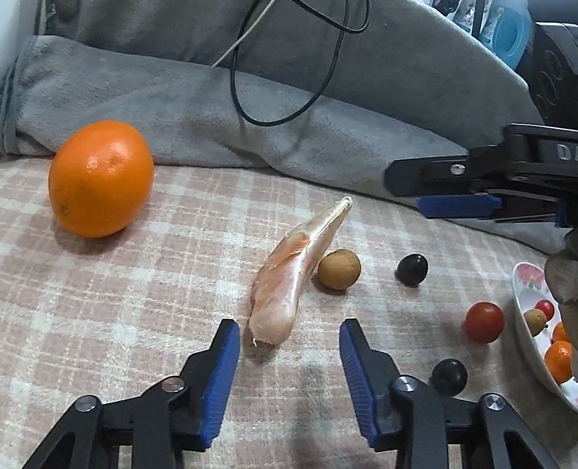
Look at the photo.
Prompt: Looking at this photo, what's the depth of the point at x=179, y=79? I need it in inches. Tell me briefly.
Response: From the lens, the point at x=179, y=79 is about 8.4in away.

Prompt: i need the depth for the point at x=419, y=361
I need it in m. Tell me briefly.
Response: From where the picture was taken, the point at x=419, y=361 is about 0.165m away.

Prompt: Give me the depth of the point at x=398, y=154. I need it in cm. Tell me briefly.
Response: Looking through the camera, the point at x=398, y=154 is about 26.3cm away.

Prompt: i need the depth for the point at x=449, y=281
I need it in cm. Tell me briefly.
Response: Looking through the camera, the point at x=449, y=281 is about 23.3cm away.

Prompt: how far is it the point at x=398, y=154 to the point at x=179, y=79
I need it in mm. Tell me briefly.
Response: As the crow flies, the point at x=398, y=154 to the point at x=179, y=79 is 204mm.

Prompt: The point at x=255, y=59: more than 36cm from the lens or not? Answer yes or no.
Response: no

